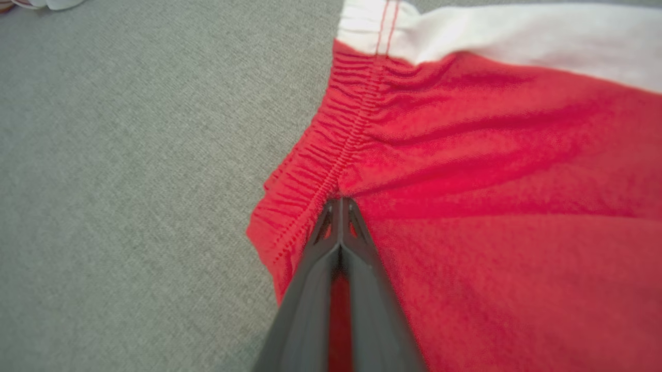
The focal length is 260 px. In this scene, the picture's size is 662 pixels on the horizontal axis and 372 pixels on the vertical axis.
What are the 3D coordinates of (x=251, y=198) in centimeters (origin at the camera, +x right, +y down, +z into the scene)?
(-3.7, 0.6, 11.9)

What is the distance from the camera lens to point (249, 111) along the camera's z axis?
0.133 metres

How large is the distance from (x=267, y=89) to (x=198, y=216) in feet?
0.242

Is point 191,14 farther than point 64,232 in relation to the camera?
Yes

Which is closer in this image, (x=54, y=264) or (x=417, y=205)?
(x=417, y=205)

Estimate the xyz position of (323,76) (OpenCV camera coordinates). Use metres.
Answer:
(-0.004, -0.057, 0.134)

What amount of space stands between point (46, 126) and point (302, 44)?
6.73 inches

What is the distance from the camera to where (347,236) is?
3.13 inches

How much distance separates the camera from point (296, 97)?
0.433ft

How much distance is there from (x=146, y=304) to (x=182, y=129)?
87 mm

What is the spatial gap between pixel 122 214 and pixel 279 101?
9.9cm

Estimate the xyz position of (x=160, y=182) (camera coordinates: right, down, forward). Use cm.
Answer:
(-8.7, -0.1, 12.8)

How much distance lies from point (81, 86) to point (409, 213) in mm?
213

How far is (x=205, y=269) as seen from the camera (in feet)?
0.371

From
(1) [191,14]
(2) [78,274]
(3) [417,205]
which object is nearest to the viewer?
(3) [417,205]

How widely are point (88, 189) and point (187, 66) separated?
0.088 metres

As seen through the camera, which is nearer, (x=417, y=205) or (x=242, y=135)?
(x=417, y=205)

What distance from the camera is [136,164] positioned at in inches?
5.26

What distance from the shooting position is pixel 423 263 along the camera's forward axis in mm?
99

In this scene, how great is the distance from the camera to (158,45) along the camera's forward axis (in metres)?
0.156

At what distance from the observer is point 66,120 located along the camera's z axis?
0.494ft

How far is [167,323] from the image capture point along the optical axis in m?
0.110

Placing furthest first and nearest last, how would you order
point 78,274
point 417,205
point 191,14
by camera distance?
1. point 191,14
2. point 78,274
3. point 417,205
